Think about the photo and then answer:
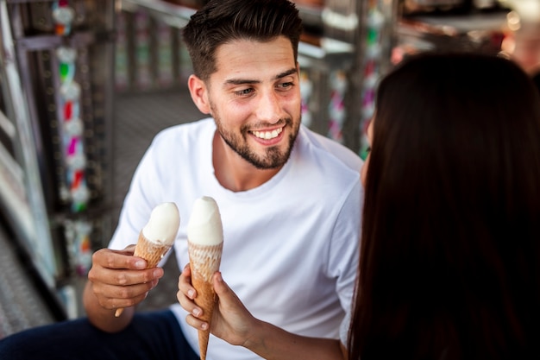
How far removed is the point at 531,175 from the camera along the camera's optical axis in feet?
3.40

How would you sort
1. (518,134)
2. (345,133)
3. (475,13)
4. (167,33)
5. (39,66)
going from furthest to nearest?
(167,33)
(475,13)
(345,133)
(39,66)
(518,134)

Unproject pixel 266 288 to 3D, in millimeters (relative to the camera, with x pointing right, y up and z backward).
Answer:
(-8, -296, -1539)

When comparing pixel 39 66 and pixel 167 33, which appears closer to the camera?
pixel 39 66

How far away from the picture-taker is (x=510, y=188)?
3.38ft

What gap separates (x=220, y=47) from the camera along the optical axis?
1.43m

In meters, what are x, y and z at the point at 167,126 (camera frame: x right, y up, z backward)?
(-0.94, 0.49, -5.21)

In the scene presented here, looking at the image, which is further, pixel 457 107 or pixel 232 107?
pixel 232 107

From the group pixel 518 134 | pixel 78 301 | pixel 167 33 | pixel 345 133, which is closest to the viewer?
pixel 518 134

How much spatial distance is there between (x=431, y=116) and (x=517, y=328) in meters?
0.43

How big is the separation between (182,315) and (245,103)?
74 centimetres

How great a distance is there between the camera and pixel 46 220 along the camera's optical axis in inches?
92.6

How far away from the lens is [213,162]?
1.63 m

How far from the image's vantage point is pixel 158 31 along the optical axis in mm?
5918

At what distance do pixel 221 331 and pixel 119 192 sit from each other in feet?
9.34

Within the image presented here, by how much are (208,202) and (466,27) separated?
3335 mm

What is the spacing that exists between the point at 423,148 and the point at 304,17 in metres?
3.13

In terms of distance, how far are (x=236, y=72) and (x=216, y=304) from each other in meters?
0.56

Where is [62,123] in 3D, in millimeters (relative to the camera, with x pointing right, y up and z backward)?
(-802, 220, -2188)

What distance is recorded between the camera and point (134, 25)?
5824mm

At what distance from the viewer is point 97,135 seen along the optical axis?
2322mm

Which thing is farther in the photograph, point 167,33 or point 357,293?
point 167,33

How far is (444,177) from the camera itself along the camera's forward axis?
104 cm
